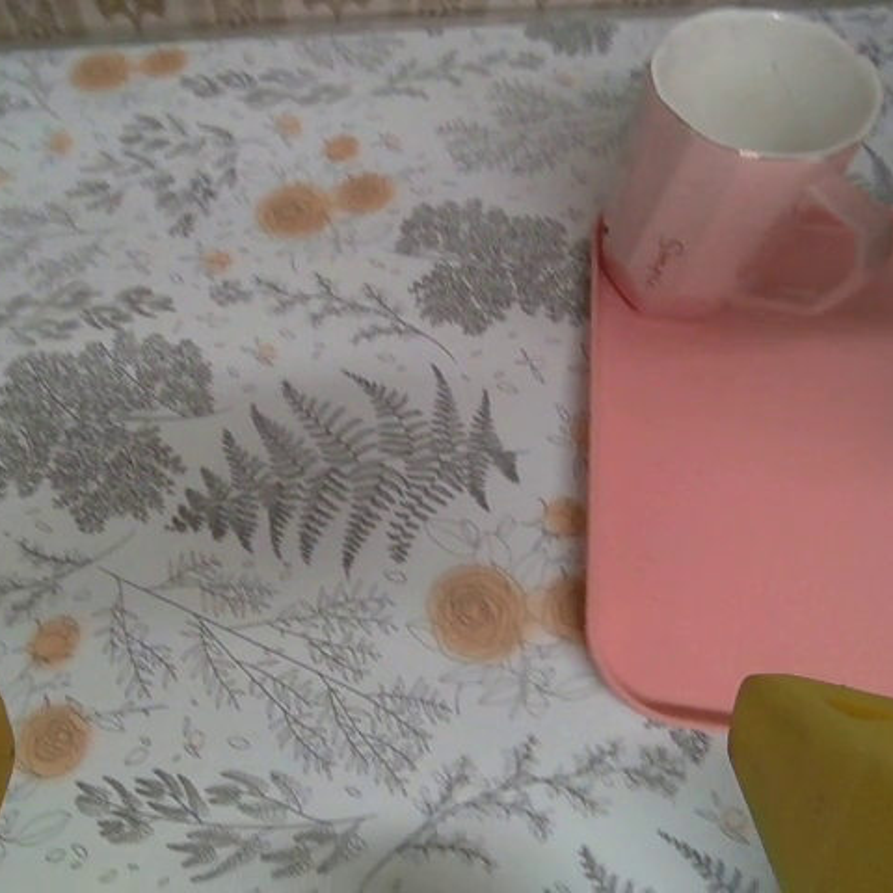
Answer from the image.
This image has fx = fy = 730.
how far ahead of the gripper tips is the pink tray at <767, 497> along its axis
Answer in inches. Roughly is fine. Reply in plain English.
Measured along the approach axis, the fingertips are short of the pink tray at <767, 497> by 8 inches.

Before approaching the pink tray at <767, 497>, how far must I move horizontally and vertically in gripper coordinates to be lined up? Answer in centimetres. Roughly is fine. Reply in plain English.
The alignment correction needed for the pink tray at <767, 497> in the gripper frame is 18 centimetres to the right and 8 centimetres down.

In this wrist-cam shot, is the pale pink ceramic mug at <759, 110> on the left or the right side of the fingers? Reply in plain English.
To grasp the pale pink ceramic mug at <759, 110>, the jaws have to slide right.

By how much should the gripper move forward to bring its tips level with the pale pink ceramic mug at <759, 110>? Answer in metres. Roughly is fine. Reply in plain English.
Along the gripper's pointing direction, the pale pink ceramic mug at <759, 110> lies ahead of the fingertips by 0.26 metres.

